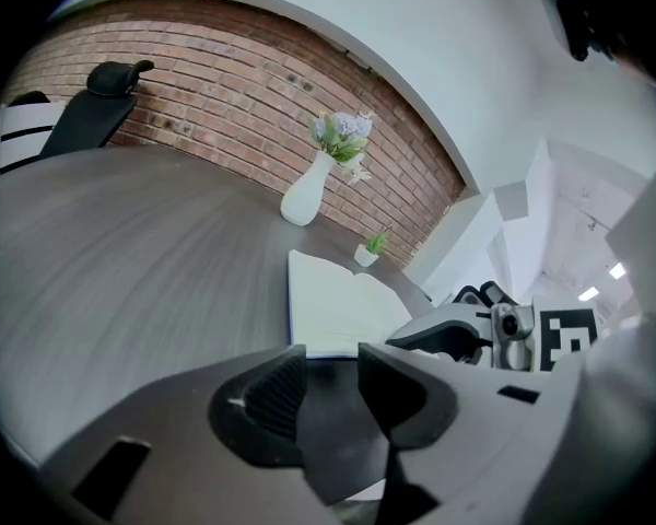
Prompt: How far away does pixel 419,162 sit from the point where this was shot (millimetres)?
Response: 747 mm

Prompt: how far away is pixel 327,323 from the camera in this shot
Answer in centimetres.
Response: 19.0 cm

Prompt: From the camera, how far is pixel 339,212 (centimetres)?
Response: 80.9 cm

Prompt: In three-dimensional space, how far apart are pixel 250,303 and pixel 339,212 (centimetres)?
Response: 72.0 cm

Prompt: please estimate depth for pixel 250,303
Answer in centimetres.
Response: 16.7 cm

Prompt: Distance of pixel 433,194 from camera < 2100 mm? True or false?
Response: True

